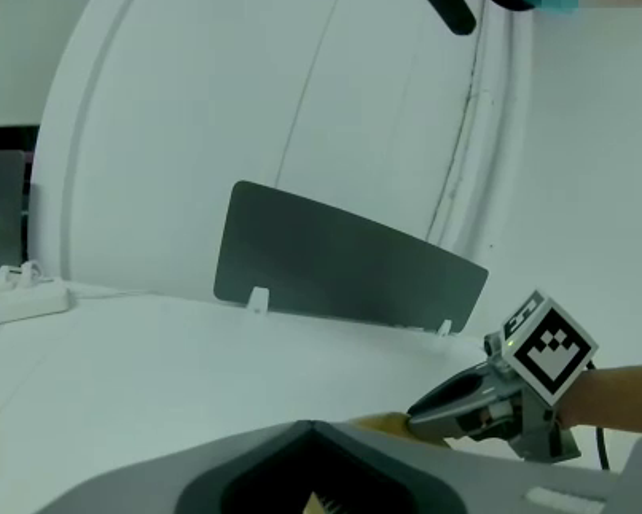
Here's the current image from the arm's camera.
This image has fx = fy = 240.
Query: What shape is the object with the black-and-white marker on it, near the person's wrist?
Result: It is shaped like a cube.
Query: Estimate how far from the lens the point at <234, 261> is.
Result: 17.7 inches
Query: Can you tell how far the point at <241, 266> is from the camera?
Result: 18.0 inches
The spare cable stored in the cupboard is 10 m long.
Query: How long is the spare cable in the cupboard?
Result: 10 m
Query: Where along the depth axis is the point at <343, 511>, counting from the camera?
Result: 2.3 inches
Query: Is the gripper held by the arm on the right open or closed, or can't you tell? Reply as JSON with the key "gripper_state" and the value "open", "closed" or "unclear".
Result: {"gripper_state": "unclear"}
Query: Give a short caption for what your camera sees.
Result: Handheld gripper over a white table
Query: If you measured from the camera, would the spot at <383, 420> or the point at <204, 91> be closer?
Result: the spot at <383, 420>
